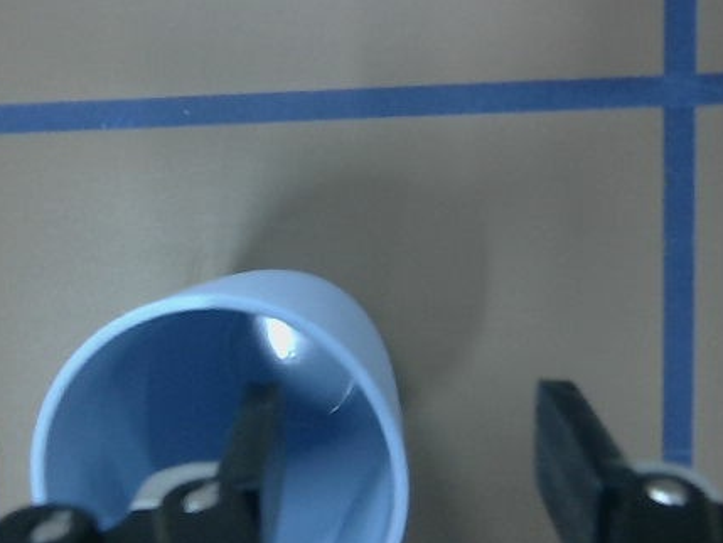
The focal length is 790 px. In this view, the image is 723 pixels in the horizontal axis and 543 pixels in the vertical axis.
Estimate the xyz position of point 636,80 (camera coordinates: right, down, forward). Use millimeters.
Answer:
(85, -60, 243)

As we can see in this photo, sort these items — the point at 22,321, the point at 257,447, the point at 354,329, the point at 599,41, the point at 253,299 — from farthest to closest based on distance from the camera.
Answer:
1. the point at 22,321
2. the point at 599,41
3. the point at 354,329
4. the point at 253,299
5. the point at 257,447

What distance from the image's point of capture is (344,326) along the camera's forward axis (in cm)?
20.4

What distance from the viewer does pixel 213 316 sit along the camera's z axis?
0.840 ft

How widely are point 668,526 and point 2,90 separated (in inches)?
9.47

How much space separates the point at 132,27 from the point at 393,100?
8.8cm

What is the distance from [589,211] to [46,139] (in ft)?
0.588

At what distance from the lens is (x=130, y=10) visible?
0.251 metres

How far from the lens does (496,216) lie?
0.830ft

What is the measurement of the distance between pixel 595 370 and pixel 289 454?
103mm

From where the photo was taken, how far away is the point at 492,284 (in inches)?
10.09

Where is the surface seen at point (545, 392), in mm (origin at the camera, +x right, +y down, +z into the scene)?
(35, 23, 151)

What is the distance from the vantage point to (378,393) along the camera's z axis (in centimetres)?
17.3

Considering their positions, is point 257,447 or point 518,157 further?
point 518,157

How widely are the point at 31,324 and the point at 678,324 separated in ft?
0.706

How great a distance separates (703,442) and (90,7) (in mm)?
245

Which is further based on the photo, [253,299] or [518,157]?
[518,157]

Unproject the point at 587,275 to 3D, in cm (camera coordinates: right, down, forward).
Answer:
(7.2, 0.1, 25.4)

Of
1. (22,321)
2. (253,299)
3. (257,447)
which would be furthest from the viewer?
(22,321)

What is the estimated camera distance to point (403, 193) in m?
0.254

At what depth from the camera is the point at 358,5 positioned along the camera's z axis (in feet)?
0.807

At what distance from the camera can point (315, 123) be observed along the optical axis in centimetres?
25.3
